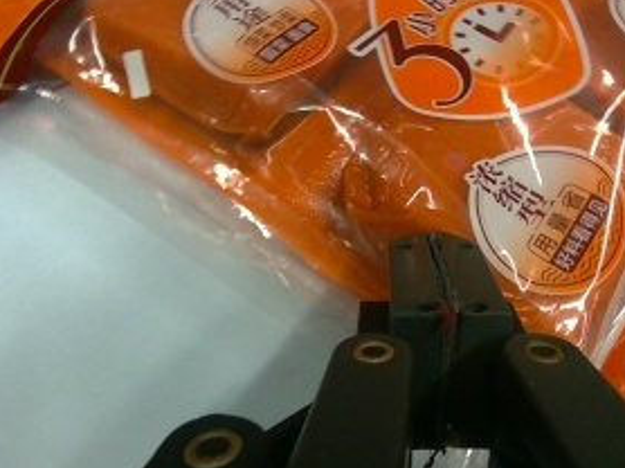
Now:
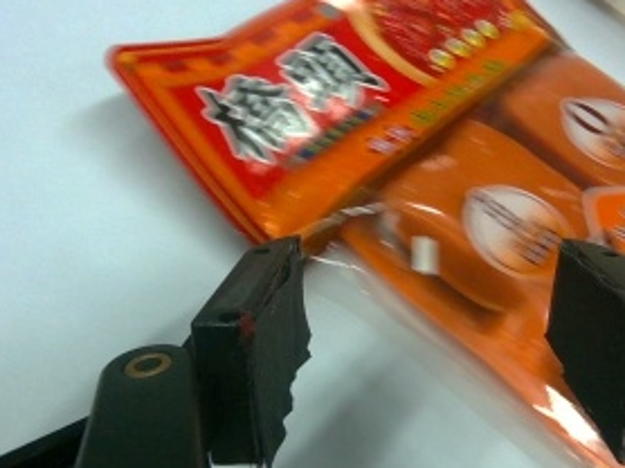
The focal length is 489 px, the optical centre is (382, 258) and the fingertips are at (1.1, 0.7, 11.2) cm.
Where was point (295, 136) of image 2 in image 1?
out of view
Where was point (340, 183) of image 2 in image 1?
out of view
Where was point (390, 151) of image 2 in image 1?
out of view
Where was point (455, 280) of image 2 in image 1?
[176, 99]
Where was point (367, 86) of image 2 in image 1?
out of view
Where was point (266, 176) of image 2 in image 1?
out of view
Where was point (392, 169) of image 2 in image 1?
out of view
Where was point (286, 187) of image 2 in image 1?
out of view
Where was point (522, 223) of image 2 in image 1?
[264, 15]
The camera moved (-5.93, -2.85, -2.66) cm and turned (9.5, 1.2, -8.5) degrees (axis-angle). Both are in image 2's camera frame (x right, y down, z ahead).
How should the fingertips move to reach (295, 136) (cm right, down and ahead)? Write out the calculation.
Match in image 1: out of view, so can't triangulate
Depth: about 16.3 cm
Right of the camera = (x - centre x) * depth / focal length = (295 - 382) * 16.3 / 489 = -2.9 cm
Down from the camera = (y - centre y) * depth / focal length = (136 - 258) * 16.3 / 489 = -4.1 cm
From the fingertips = (right, down, depth) - fingertips = (-2.9, -4.1, 16.3) - (1.1, 0.7, 11.2) = (-4.0, -4.8, 5.1) cm
Would the fingertips close on that exact spot? no
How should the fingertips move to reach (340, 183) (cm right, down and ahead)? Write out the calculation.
Match in image 1: out of view, so can't triangulate
Depth: about 15.7 cm
Right of the camera = (x - centre x) * depth / focal length = (340 - 382) * 15.7 / 489 = -1.3 cm
Down from the camera = (y - centre y) * depth / focal length = (183 - 258) * 15.7 / 489 = -2.4 cm
From the fingertips = (right, down, depth) - fingertips = (-1.3, -2.4, 15.7) - (1.1, 0.7, 11.2) = (-2.4, -3.1, 4.5) cm
Would the fingertips close on that exact spot? no
